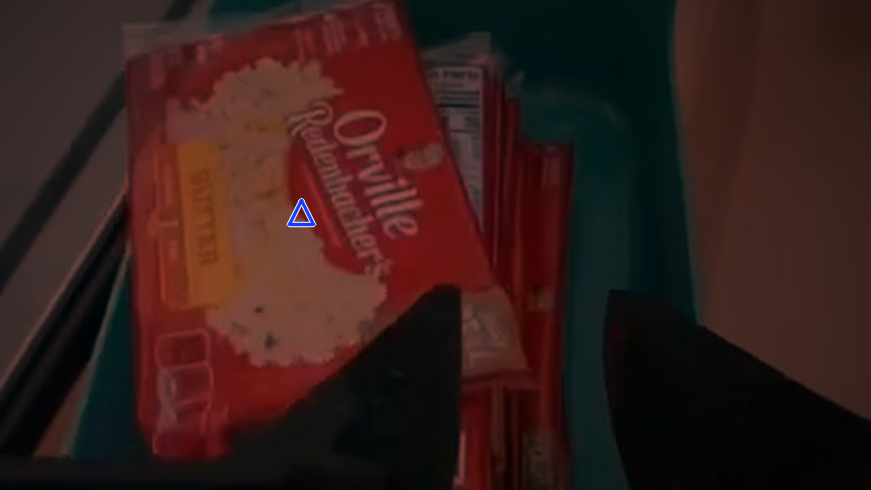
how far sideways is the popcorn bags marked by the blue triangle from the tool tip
2.5 inches to the left

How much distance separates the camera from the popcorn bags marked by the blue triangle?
8.9 inches

